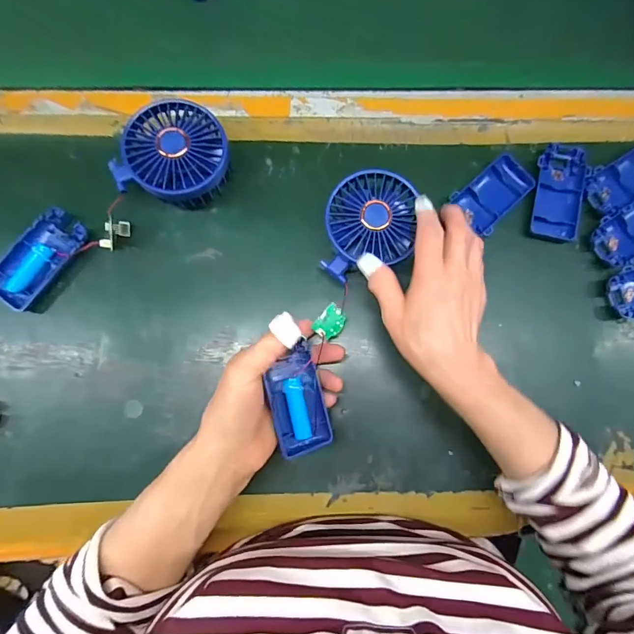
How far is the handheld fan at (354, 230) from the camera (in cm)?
33.9
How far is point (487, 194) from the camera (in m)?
0.376
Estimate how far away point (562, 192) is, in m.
0.376
